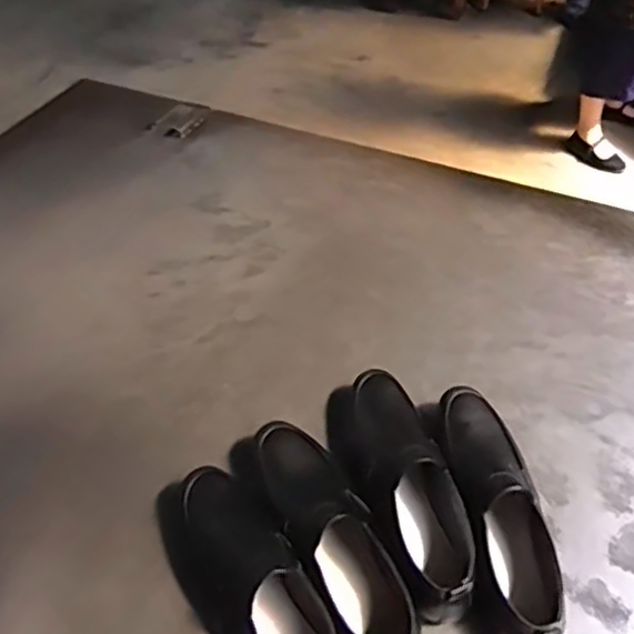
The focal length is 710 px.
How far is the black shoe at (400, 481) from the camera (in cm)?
76.3
